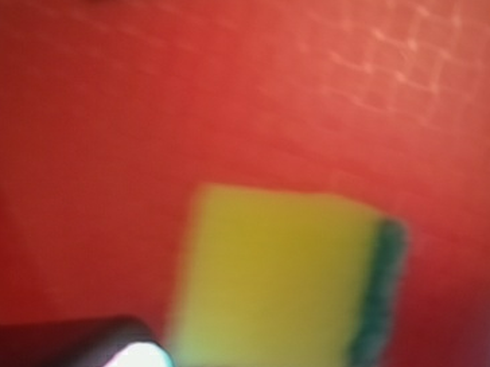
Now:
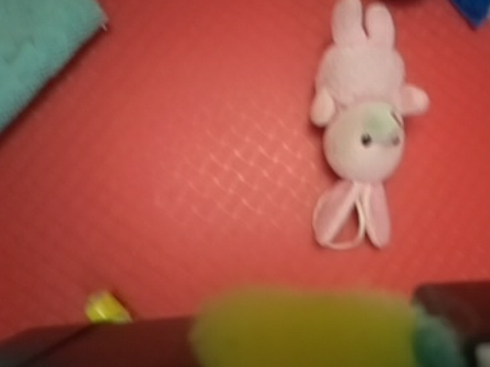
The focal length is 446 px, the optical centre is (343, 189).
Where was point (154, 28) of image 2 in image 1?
out of view
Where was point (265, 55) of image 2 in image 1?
out of view
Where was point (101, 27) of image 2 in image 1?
out of view
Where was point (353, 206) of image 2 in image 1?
out of view
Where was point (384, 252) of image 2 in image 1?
out of view
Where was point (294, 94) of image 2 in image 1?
out of view
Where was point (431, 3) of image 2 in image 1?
out of view
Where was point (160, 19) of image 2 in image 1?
out of view
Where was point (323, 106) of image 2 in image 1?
out of view
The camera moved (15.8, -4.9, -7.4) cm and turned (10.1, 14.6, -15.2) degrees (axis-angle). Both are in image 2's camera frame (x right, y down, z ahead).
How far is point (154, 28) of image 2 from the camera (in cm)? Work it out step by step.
Match in image 1: out of view, so can't triangulate
Depth by eye ≈ 23.2 cm
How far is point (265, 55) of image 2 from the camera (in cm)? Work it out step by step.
Match in image 1: out of view, so can't triangulate
Depth by eye ≈ 24.1 cm
